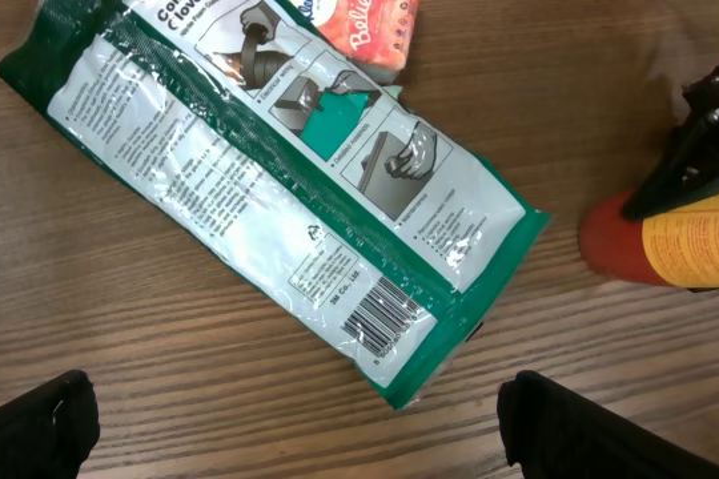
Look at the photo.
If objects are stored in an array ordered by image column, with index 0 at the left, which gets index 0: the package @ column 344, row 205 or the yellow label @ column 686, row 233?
the package
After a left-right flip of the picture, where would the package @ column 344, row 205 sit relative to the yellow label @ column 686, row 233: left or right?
right
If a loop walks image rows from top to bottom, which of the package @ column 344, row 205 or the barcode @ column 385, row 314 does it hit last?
the barcode
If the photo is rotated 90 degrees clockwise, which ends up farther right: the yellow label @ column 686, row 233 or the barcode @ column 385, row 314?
the yellow label
